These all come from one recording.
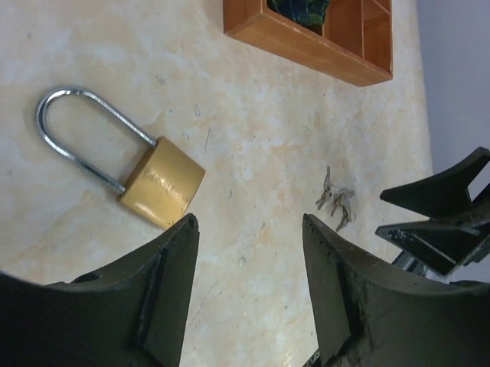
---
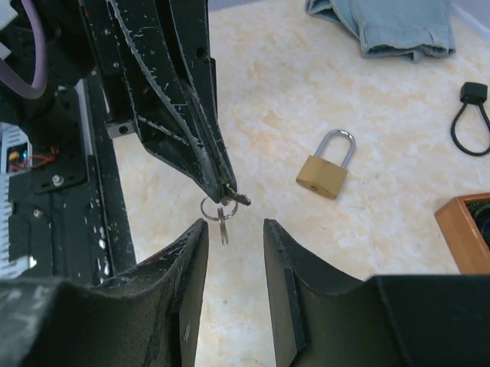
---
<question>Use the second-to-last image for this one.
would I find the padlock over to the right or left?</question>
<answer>left</answer>
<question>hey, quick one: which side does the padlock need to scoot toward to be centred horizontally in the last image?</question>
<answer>left</answer>
